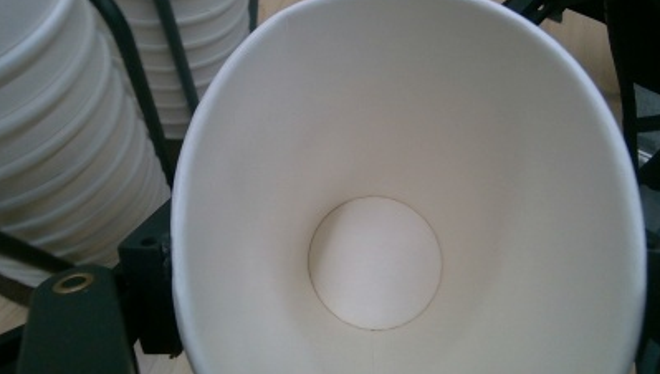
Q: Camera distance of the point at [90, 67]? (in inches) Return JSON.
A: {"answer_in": 4.3}
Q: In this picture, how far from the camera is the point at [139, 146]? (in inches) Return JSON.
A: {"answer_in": 6.0}
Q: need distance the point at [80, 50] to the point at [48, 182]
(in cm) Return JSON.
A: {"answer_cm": 4.2}
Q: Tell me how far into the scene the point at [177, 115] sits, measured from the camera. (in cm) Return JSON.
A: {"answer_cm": 21.0}
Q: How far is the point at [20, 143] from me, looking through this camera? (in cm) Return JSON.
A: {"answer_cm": 9.6}
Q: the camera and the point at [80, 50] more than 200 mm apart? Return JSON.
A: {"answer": false}
